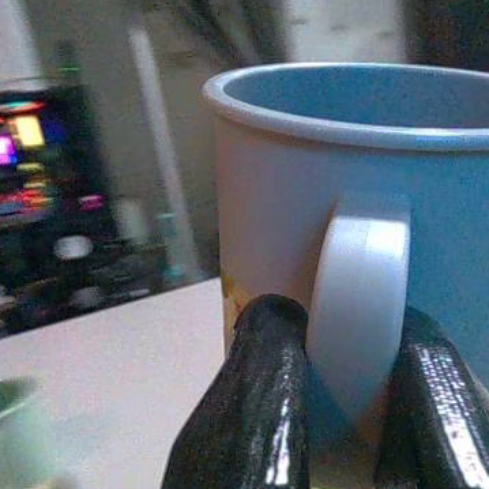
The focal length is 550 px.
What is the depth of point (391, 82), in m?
0.153
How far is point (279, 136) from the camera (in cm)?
9.3
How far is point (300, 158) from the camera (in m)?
0.092
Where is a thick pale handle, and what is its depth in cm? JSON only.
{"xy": [361, 278], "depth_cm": 7.5}
